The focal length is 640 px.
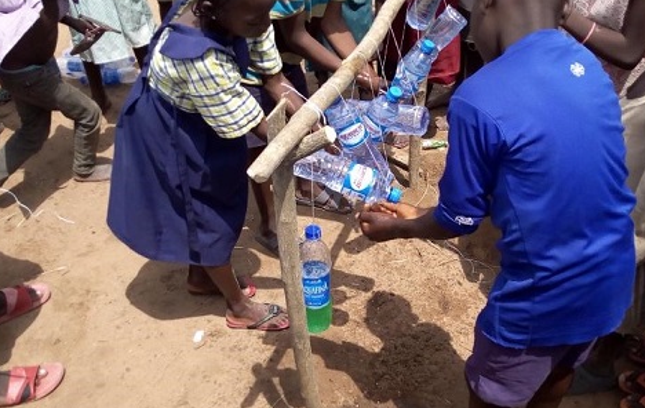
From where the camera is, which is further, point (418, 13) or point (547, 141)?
point (418, 13)

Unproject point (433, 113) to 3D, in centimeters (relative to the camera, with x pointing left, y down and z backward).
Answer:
(-89, -72, -508)

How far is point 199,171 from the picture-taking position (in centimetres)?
284

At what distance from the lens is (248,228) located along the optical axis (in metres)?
4.13

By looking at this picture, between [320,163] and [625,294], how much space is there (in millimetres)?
1813

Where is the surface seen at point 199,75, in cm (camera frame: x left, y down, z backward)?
(46, -49, -243)

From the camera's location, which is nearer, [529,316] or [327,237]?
[529,316]

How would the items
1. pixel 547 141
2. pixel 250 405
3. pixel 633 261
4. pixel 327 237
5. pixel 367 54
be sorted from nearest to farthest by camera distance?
1. pixel 547 141
2. pixel 633 261
3. pixel 367 54
4. pixel 250 405
5. pixel 327 237

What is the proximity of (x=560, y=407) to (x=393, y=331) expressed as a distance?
0.87 metres

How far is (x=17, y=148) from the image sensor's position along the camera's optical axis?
4.36m

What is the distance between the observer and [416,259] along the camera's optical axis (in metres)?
3.80

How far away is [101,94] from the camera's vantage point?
520cm

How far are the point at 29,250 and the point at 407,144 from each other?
266 cm

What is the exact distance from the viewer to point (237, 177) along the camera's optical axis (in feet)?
9.69

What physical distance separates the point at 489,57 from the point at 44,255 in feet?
10.1

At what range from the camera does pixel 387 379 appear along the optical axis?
3106 millimetres

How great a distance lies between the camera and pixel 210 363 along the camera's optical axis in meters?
3.26

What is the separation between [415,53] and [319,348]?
176 centimetres

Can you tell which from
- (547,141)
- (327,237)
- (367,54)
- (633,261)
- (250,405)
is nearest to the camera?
(547,141)

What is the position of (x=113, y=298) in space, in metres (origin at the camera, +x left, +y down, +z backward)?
(1.16, 0.52, -3.68)

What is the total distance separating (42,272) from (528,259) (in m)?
2.99

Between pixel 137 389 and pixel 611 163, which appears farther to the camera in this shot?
pixel 137 389

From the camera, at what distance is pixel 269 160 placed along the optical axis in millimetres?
1957
